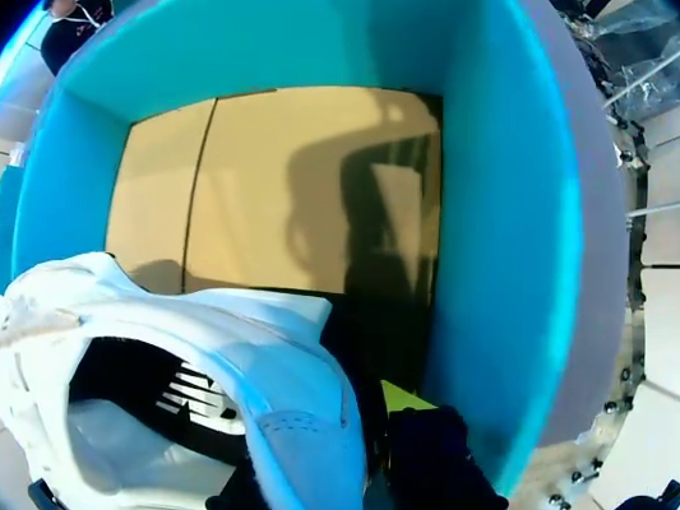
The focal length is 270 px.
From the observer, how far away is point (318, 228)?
19.9 cm

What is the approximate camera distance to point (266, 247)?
0.20m

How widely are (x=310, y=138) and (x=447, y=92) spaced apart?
11.7 centimetres

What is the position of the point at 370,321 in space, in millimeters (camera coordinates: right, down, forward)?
(22, 48, 189)

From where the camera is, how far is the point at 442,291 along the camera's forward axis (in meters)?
0.17

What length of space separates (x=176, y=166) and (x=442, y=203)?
0.800 ft

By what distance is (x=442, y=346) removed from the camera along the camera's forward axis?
0.15 metres

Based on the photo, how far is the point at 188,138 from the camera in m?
0.22

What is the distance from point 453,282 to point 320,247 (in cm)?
9.7

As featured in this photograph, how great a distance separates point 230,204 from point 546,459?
0.40 metres

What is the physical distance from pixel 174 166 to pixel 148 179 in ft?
0.13

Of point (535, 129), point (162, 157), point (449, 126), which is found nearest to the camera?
point (535, 129)

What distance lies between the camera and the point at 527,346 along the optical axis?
6.3 centimetres

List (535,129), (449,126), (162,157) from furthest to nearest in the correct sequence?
(162,157)
(449,126)
(535,129)

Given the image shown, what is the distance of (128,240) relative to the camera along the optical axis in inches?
8.85

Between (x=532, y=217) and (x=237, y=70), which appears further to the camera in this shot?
(x=237, y=70)

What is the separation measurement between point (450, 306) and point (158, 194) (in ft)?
0.90

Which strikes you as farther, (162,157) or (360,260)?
(162,157)

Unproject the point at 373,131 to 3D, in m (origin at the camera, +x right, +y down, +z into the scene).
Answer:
(0.025, -0.099, 0.199)

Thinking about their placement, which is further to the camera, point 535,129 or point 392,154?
point 392,154

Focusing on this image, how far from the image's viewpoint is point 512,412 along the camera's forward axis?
61 mm

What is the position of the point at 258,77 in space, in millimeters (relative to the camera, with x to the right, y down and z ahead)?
(-74, -159, 194)

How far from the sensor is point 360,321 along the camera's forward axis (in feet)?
0.62
